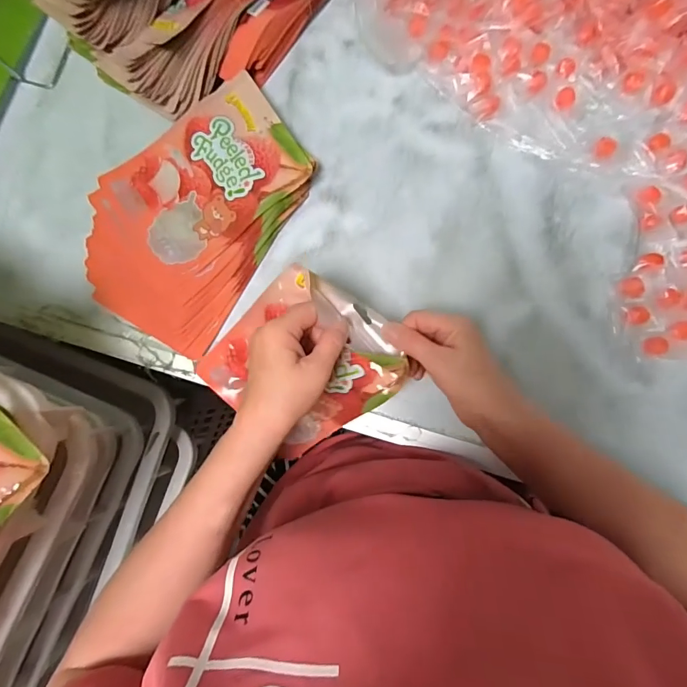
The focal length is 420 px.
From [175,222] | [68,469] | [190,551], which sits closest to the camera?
[190,551]

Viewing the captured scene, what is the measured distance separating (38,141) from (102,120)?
0.276 ft

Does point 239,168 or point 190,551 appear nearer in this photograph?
point 190,551

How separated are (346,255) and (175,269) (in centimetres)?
19.6

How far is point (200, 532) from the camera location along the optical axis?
31.9 cm

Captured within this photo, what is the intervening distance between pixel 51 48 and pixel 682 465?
90.2 centimetres

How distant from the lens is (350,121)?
49.6cm

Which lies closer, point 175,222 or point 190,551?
point 190,551

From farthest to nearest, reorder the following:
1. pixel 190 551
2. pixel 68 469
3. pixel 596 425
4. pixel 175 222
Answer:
pixel 175 222
pixel 596 425
pixel 68 469
pixel 190 551

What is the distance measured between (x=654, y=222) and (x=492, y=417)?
29.0 cm

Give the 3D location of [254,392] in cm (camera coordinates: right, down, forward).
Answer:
(-7.0, 3.8, 33.0)

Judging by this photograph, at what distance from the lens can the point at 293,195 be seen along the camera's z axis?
0.476 meters

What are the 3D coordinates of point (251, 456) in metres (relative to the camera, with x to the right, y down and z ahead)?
(-0.071, 0.087, 0.326)

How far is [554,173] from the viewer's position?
463 millimetres

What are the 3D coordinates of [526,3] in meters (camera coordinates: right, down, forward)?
(0.198, -0.368, 0.447)

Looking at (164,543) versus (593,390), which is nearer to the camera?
(164,543)

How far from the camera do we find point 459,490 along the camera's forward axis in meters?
0.373

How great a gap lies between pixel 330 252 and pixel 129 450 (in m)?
0.347

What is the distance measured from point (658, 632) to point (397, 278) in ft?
1.163

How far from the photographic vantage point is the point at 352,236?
18.97 inches

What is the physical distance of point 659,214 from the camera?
438 mm

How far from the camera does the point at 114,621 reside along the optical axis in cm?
31.4

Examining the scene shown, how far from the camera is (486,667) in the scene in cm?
20.3
